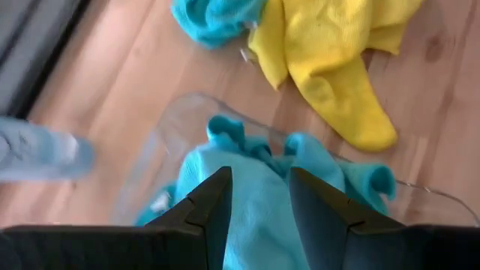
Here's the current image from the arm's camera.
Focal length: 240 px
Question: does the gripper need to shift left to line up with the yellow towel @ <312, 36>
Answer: no

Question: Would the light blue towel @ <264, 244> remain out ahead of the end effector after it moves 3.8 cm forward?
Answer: no

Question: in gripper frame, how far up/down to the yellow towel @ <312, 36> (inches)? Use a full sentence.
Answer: The up/down move of the end effector in its own frame that lines it up with the yellow towel @ <312, 36> is 2.8 in up.

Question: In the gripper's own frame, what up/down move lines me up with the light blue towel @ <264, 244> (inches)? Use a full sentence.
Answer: The up/down move of the end effector in its own frame that lines it up with the light blue towel @ <264, 244> is 2.2 in down.

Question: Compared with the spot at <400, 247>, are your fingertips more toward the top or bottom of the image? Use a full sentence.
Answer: The fingertips are closer to the top edge than the spot at <400, 247>.

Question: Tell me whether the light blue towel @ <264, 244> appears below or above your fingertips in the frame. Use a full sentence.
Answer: In the frame, the light blue towel @ <264, 244> is below the fingertips.

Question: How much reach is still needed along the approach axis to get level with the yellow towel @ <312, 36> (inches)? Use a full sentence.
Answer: To be level with the yellow towel @ <312, 36>, the gripper must still advance 8.6 in.

